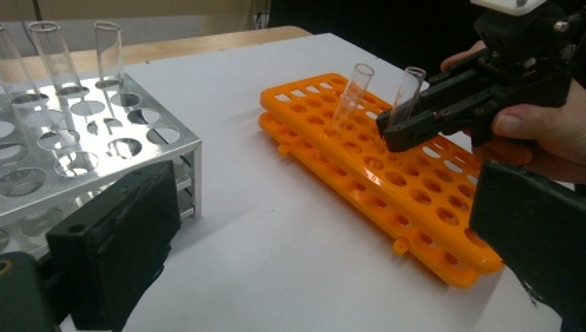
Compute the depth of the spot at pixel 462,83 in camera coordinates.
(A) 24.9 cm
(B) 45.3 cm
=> A
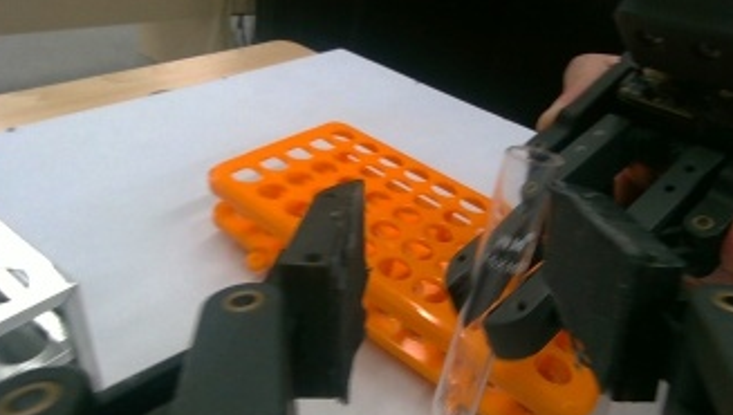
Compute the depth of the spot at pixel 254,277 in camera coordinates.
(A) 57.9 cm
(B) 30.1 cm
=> B
